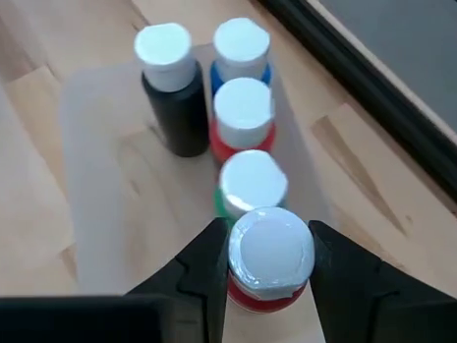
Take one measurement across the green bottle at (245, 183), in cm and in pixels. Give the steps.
Real size ≈ 2.5 cm
Edges: (217, 193), (282, 172)
Size in pixels = sqrt((282 - 217)^2 + (193 - 172)^2) = 68 px
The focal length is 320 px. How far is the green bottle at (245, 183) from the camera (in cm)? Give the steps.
Distance = focal length * real size / size in pixels = 320 * 2.5 / 68 = 11.8 cm
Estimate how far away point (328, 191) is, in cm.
23.5
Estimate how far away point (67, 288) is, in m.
0.208
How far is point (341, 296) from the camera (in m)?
0.074
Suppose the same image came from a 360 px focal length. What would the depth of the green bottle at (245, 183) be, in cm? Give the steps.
Distance = focal length * real size / size in pixels = 360 * 2.5 / 68 = 13.2 cm
